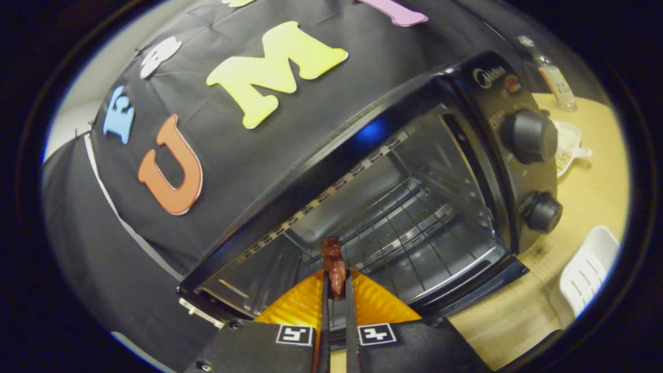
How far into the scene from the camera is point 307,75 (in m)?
0.42

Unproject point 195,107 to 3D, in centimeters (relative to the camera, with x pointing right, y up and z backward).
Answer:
(-40.5, 27.4, -43.2)

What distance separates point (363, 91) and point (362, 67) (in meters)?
0.08

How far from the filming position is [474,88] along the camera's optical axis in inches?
2.43

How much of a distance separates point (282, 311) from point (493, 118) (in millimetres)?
156

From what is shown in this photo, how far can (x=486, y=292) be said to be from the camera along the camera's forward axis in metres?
0.10

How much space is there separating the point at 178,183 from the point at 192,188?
0.06 m

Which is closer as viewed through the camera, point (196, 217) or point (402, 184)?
point (402, 184)

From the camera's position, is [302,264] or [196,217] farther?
[196,217]

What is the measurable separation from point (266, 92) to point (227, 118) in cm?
12.8

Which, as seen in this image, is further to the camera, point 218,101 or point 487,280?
point 218,101

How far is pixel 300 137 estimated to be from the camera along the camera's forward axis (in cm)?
45.5

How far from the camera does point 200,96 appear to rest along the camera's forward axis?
1.398ft

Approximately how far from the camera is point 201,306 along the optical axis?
110mm

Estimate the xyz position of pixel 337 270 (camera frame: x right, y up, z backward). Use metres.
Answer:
(0.004, -0.067, -0.127)

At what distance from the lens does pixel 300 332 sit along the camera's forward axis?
5.9 centimetres

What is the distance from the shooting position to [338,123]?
44.4 cm

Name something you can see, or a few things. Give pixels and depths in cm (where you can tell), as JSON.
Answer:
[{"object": "white dish", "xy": [569, 144]}, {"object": "pale wooden table", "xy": [590, 190]}, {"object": "clear bottle", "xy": [550, 74]}, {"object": "toaster oven", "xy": [406, 172], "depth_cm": 28.1}]
